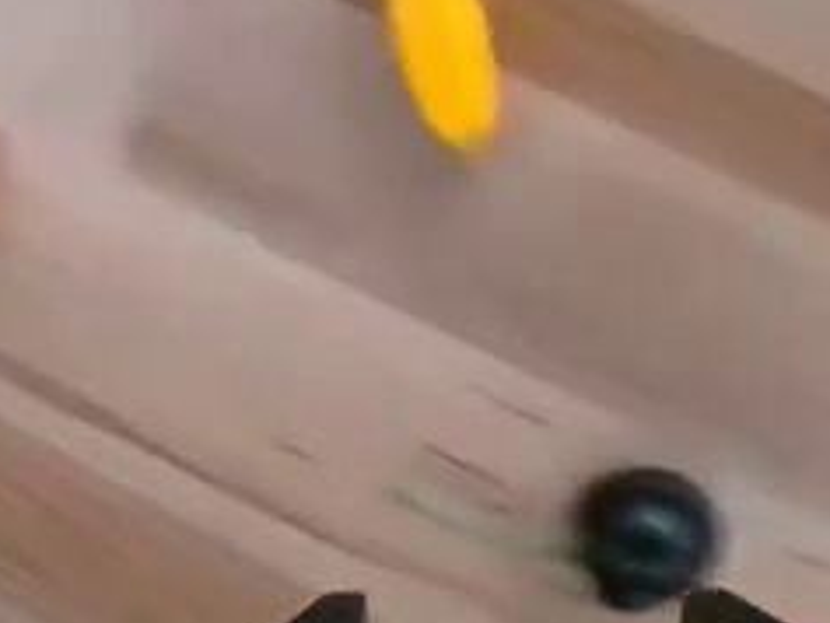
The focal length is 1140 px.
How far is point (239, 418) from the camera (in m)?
0.209
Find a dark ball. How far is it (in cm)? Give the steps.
Position in the image: (646, 526)
Edge pixels: (583, 565), (708, 503)
Size in pixels = sqrt((708 - 583)**2 + (565 - 503)**2) = 140 px
Real size ~ 2.2 cm
Distance from the camera = focal length * real size / size in pixels = 1140 * 2.2 / 140 = 17.9 cm
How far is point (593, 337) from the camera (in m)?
0.192
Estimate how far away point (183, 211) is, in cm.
20.1
